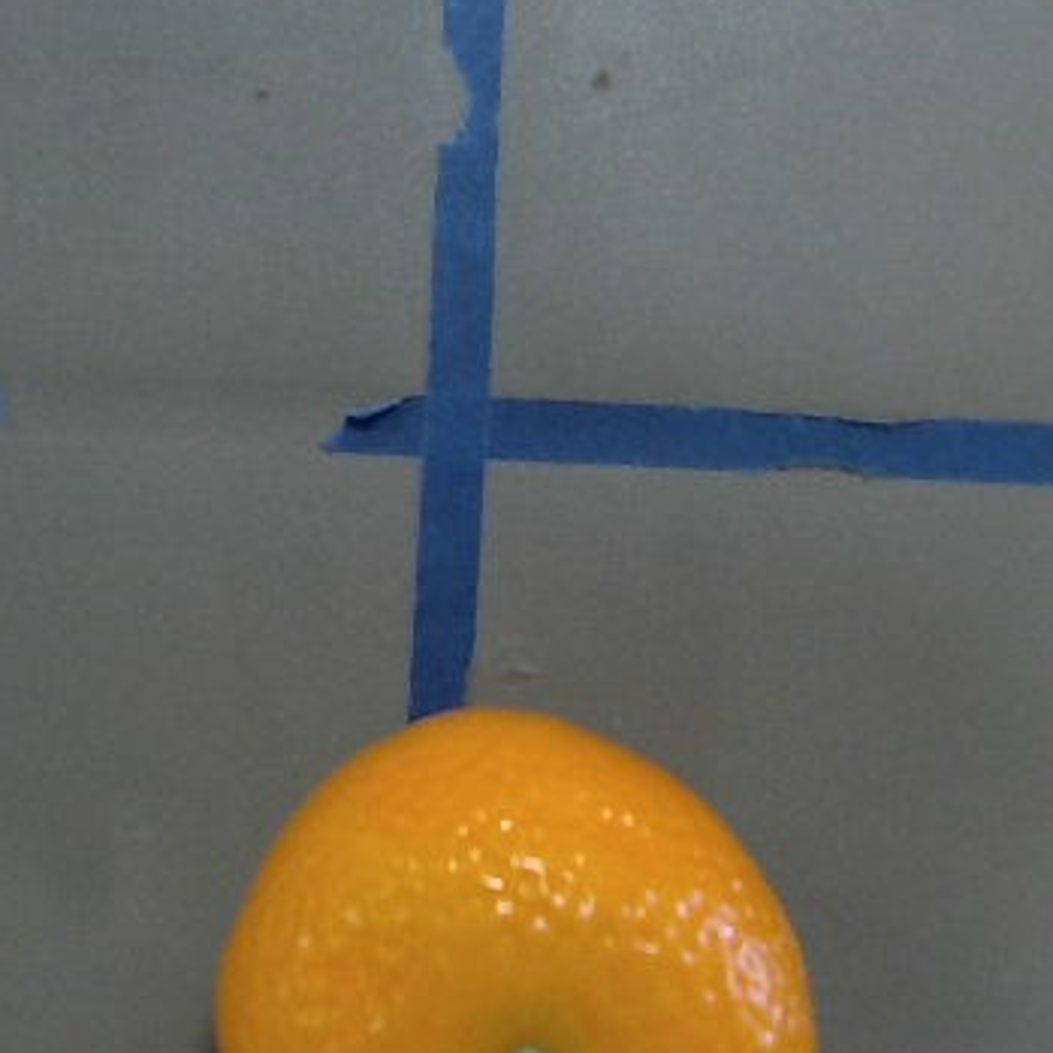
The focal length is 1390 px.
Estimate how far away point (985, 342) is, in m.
0.222
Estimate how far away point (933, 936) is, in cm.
21.1
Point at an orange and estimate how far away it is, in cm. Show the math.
Pixel: (508, 951)
Edge pixels: (233, 936), (792, 936)
Span in pixels = 792 − 233 = 559 px
Real span ≈ 6.9 cm
Depth = focal length × real span ÷ span in pixels = 1390 × 6.9 ÷ 559 = 17.2 cm
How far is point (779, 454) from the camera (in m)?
0.220
